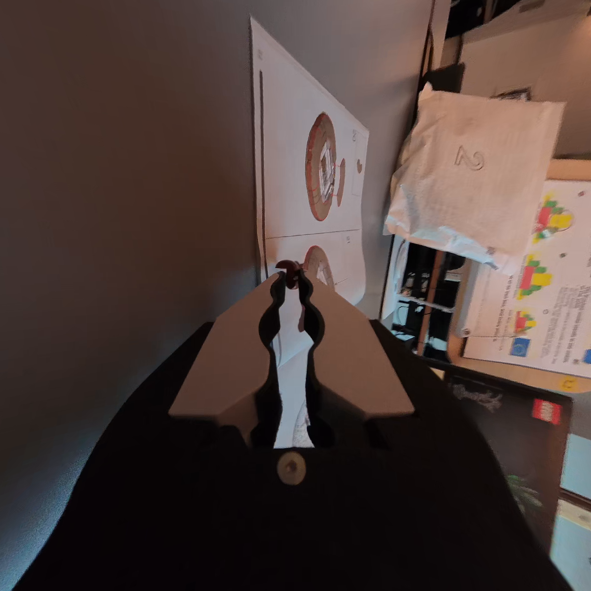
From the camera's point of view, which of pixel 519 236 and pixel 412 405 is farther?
pixel 519 236

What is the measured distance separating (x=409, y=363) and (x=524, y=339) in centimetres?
46.2

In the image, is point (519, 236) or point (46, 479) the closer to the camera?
point (46, 479)

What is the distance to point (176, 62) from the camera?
0.09m

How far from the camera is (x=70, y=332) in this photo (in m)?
0.08

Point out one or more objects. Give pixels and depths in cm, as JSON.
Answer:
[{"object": "black lego box", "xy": [512, 431], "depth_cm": 33.3}, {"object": "open instruction booklet", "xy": [287, 160], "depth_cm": 15.4}, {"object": "propped instruction sheet", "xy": [537, 287], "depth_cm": 38.3}, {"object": "white numbered parts bag", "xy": [473, 178], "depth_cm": 33.9}, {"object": "table", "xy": [128, 223], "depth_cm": 8.7}]

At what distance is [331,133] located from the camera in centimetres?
19.3

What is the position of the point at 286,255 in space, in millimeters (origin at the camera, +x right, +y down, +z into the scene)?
(-6, -28, 169)

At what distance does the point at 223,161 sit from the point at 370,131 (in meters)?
0.22

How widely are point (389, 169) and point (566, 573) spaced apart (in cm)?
588.8

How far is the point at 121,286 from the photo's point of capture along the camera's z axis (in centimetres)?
8.9

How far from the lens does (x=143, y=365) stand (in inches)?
3.98

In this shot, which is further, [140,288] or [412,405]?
[140,288]

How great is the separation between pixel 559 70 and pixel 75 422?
8.29 meters

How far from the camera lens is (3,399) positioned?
0.225ft

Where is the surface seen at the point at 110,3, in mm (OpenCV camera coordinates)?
(-54, -85, 72)

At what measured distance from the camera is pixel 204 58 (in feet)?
0.32

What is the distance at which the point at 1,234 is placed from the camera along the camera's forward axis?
63mm
